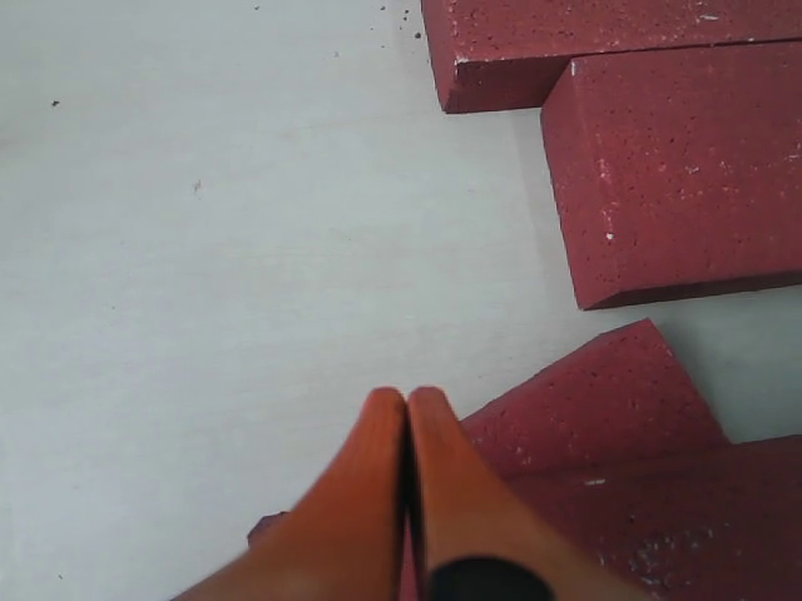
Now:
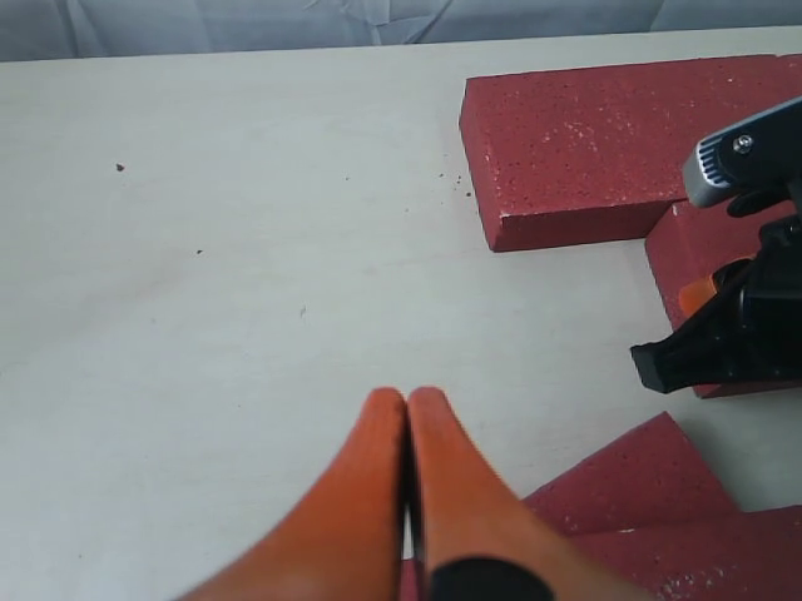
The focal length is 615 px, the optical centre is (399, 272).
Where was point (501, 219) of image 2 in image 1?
[457, 67]
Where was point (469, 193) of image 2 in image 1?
[418, 34]
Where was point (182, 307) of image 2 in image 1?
[34, 178]
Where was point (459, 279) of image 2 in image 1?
[401, 148]
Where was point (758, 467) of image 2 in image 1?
[744, 377]
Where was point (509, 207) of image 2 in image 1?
[467, 49]
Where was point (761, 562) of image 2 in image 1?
[760, 517]
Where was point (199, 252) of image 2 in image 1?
[56, 104]
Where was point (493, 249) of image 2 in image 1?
[445, 110]
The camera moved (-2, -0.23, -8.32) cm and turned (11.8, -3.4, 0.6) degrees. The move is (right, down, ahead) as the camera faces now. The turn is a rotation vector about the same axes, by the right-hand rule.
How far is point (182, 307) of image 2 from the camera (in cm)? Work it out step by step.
Same point in image 1: (34, 178)
Lens distortion: small
Corrected for the turn = (34, 178) rotated by (-11.8, 3.4, -0.6) degrees = (85, 310)
Shift in x = 85 - 182 = -97 px
Pixels from centre = 85 - 399 = -314 px
Depth = (focal length · move right - pixels from centre · move ahead) / shift = (615 · (-2) - (-314) · (-8.32)) / (-97) = (-1230 - 2612.48) / (-97) = -3842.48 / (-97) = 39.6 cm
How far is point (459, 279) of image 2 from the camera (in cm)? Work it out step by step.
Same point in image 1: (401, 148)
Lens distortion: small
Corrected for the turn = (401, 148) rotated by (-11.8, 3.4, -0.6) degrees = (437, 276)
Shift in x = 437 - 459 = -22 px
Pixels from centre = 437 - 399 = 38 px
Depth = (focal length · move right - pixels from centre · move ahead) / shift = (615 · (-2) - 38 · (-8.32)) / (-22) = (-1230 - (-316.16)) / (-22) = -913.84 / (-22) = 41.5 cm
